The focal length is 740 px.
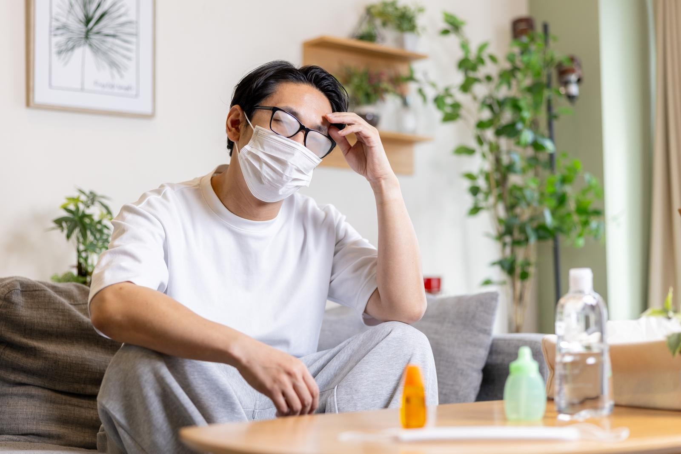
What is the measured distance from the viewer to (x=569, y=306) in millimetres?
1117

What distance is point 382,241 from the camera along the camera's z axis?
1.64 meters

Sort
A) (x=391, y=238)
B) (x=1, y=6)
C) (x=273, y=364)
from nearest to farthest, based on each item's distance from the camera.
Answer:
(x=273, y=364) < (x=391, y=238) < (x=1, y=6)

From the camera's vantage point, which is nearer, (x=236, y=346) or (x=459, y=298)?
(x=236, y=346)

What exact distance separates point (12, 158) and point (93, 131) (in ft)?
0.94

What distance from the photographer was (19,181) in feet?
8.05

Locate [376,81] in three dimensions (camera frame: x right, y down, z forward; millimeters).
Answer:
(154, -623, 3182)

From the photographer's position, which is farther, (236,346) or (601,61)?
(601,61)

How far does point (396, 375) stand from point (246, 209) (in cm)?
55

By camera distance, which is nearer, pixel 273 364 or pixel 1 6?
pixel 273 364

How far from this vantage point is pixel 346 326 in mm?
2205

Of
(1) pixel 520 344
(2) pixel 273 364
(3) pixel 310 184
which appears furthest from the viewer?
(3) pixel 310 184

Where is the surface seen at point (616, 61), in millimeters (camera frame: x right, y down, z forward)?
(1302, -785, 3512)

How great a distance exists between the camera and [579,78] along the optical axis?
11.2ft

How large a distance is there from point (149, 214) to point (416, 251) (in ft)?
1.91

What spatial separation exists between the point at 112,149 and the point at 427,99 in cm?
150

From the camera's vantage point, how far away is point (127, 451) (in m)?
1.27

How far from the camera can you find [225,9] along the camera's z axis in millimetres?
2900

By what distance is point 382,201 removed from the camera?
5.48ft

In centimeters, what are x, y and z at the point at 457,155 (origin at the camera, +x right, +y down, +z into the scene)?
(55, -34, 351)

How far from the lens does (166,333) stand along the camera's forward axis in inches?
47.6

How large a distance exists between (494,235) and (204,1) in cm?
175

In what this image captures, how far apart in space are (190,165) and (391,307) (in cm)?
140
